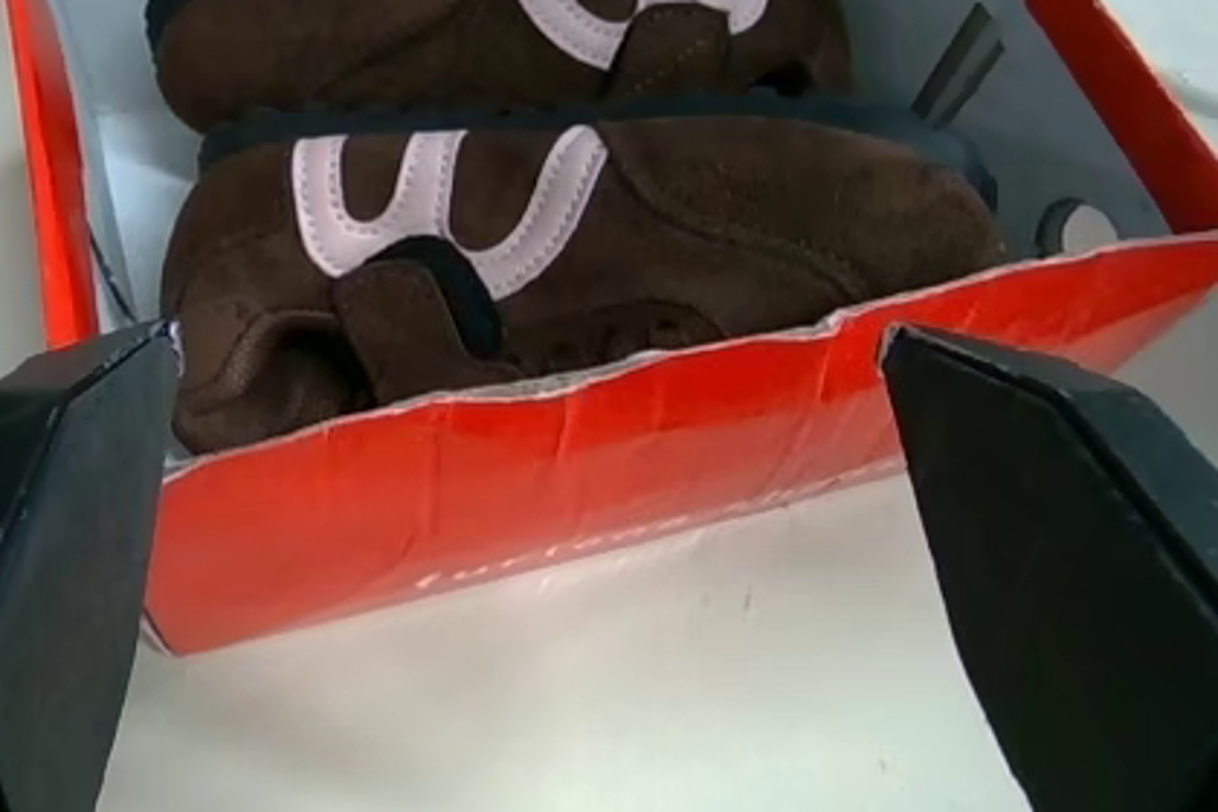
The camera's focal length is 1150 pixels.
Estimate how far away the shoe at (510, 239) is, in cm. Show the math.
True size ≈ 14.0 cm
Edge pixels: (168, 313), (917, 153)
Apparent size = √((917 - 168)² + (313 - 153)²) = 766 px
Distance = focal length × true size / apparent size = 1150 × 14.0 / 766 = 21.0 cm
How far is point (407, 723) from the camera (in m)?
0.22
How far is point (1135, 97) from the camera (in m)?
0.21
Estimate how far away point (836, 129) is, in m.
0.21
